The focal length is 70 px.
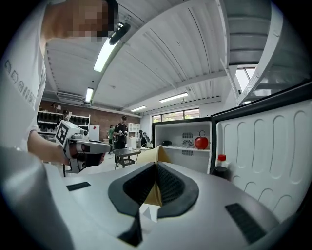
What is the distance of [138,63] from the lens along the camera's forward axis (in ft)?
5.136

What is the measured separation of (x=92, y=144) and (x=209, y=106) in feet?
14.075

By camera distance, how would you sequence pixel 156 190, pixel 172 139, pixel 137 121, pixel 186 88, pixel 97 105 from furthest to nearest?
pixel 137 121 → pixel 97 105 → pixel 186 88 → pixel 172 139 → pixel 156 190

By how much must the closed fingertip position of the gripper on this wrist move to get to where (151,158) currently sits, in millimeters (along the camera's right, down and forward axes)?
(-1, 9, 20)

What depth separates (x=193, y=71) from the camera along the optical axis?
1.764 m

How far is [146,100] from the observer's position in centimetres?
332.1

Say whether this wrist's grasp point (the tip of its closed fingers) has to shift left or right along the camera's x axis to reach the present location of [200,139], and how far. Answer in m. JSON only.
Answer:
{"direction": "right", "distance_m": 0.257}

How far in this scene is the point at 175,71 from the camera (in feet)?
5.938

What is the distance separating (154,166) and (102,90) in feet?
12.062

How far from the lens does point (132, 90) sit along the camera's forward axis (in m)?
2.864

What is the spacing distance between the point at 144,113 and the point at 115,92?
266.3 cm

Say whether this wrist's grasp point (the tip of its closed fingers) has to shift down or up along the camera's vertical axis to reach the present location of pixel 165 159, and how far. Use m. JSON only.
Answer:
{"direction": "down", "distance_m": 0.023}

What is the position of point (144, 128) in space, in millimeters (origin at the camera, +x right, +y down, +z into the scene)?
(-843, 263, 5137)

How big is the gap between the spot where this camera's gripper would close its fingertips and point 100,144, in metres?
0.162

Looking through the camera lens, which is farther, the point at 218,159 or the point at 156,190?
the point at 218,159

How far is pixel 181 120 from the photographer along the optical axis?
434mm

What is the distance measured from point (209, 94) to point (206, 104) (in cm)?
54.3

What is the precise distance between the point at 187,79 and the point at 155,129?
2.419 meters

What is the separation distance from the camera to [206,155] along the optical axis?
0.475 meters

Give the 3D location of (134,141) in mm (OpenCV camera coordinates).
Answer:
(-1534, 1169, 4903)

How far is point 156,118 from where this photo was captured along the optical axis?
495.6cm

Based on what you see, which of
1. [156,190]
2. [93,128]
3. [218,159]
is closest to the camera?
[156,190]

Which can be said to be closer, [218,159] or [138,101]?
[218,159]

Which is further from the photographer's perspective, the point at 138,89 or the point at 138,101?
the point at 138,101

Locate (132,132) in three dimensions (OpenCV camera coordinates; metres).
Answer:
(-1.690, 0.546, 5.103)

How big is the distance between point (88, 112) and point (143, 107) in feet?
10.343

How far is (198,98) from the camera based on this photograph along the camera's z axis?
3.363 meters
